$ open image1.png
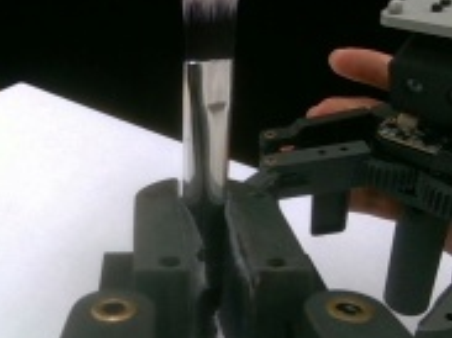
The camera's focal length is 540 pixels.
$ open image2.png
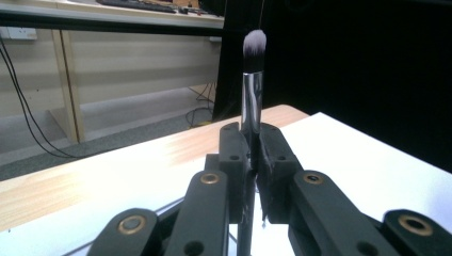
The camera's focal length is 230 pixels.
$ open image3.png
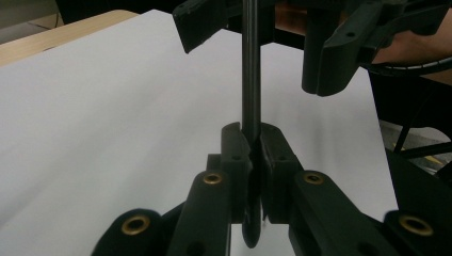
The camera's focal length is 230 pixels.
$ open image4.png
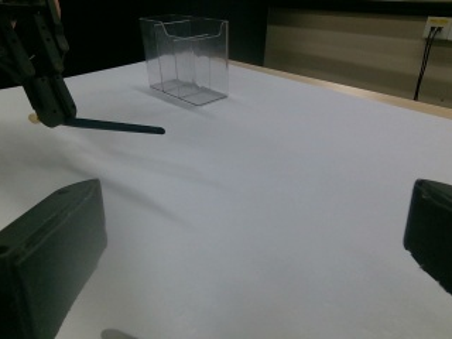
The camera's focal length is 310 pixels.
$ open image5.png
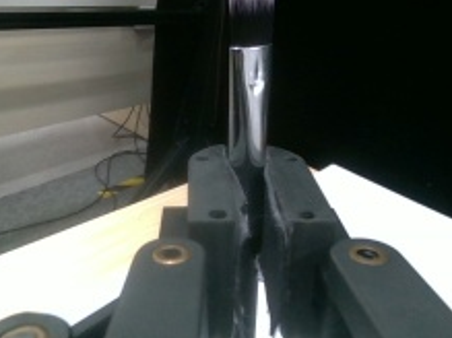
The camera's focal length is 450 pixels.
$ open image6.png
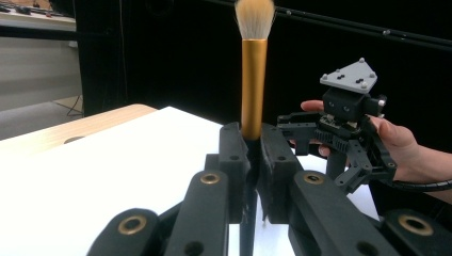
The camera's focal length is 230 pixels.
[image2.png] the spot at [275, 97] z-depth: 152.5cm
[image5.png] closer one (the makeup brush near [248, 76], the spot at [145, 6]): the makeup brush near [248, 76]
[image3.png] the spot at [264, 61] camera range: 43.0cm
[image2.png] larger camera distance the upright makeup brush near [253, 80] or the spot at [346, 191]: the spot at [346, 191]
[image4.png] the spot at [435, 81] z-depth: 125.2cm
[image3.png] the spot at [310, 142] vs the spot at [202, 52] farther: the spot at [202, 52]
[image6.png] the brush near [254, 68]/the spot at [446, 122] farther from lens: the spot at [446, 122]
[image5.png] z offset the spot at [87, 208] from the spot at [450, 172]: 45.9cm
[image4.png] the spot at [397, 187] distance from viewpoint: 24.8cm
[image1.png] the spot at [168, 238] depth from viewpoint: 8.5cm
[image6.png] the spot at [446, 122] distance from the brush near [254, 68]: 118.9cm
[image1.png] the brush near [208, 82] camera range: 9.1cm
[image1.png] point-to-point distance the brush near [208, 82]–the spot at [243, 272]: 3.2cm
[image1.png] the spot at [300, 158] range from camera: 25.3cm
